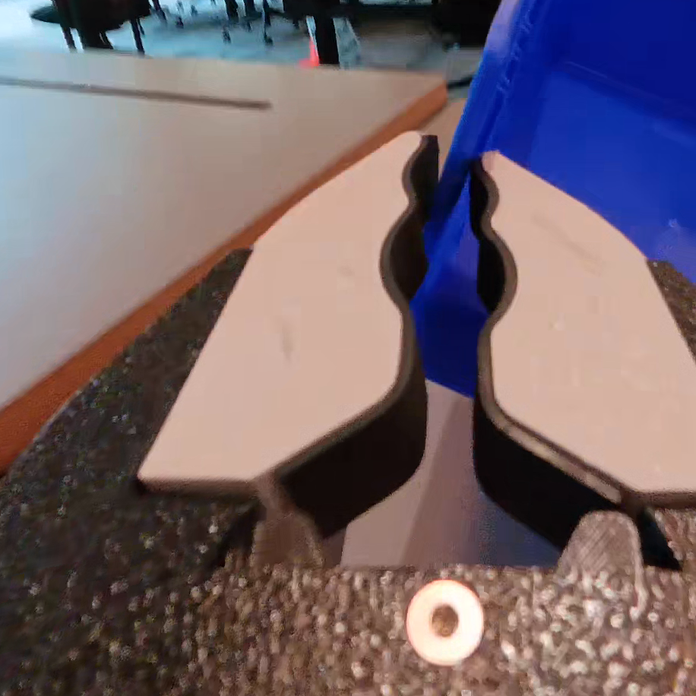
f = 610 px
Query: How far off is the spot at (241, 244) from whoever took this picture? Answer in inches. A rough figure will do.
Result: 17 inches.
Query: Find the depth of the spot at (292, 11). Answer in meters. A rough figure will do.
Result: 1.95 meters.
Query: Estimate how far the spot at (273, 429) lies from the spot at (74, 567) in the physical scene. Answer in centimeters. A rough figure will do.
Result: 2 centimeters.
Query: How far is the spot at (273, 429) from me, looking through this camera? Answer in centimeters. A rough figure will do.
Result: 7 centimeters.
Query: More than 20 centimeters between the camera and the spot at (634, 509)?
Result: No.
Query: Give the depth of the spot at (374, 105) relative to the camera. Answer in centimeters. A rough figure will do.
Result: 64 centimeters.
